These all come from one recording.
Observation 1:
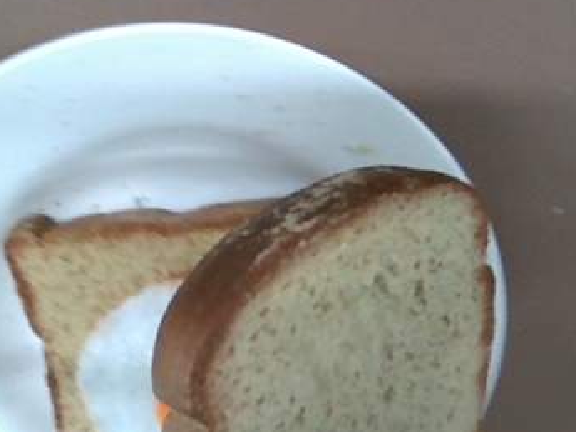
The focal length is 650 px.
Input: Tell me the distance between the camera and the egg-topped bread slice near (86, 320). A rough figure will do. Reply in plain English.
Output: Looking through the camera, the egg-topped bread slice near (86, 320) is about 0.22 m away.
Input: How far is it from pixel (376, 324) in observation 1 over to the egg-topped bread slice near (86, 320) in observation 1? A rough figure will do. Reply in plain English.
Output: The Euclidean distance from pixel (376, 324) in observation 1 to the egg-topped bread slice near (86, 320) in observation 1 measures 0.11 m.
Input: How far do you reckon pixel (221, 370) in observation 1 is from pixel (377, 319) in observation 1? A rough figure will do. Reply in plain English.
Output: Pixel (221, 370) in observation 1 and pixel (377, 319) in observation 1 sit about 0.05 m from each other.
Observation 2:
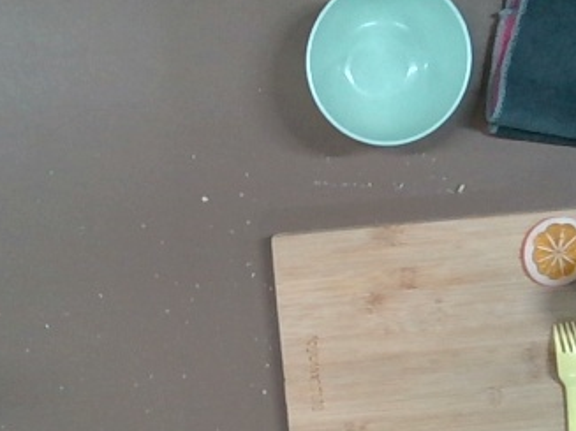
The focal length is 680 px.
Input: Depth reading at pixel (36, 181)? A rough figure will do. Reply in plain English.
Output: The distance from the camera to pixel (36, 181) is 0.56 m.
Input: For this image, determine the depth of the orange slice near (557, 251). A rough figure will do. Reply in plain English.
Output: In this image, the depth of the orange slice near (557, 251) is roughly 0.56 m.
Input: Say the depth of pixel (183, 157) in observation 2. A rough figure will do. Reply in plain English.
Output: Pixel (183, 157) in observation 2 has a depth from the camera of 0.56 m.
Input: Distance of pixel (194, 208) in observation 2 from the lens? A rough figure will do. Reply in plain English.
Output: The camera depth at pixel (194, 208) in observation 2 is 0.57 m.
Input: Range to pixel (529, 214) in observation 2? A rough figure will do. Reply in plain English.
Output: From where the picture was taken, pixel (529, 214) in observation 2 is about 0.56 m away.
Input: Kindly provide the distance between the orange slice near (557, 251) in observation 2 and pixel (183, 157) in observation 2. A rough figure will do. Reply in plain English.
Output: The Euclidean distance from the orange slice near (557, 251) in observation 2 to pixel (183, 157) in observation 2 measures 0.31 m.
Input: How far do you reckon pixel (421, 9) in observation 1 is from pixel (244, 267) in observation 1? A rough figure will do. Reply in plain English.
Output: A straight line from pixel (421, 9) in observation 1 to pixel (244, 267) in observation 1 would be 0.13 m long.
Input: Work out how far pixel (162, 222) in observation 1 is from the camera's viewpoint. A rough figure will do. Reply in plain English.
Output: Seen from the camera, pixel (162, 222) in observation 1 lies at a depth of 0.22 m.
